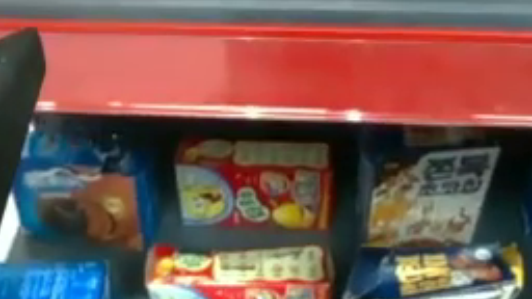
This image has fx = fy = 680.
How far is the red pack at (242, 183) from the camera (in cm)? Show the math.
Physical span ≈ 15.6 cm
Opposite edges: (176, 182), (330, 186)
Span in pixels = √((330 - 176)² + (186 - 182)²) = 154 px
Distance from the camera = focal length × physical span / span in pixels = 680 × 15.6 / 154 = 68.9 cm
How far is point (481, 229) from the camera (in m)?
0.710
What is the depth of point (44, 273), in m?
0.578
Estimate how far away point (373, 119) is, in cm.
29.5
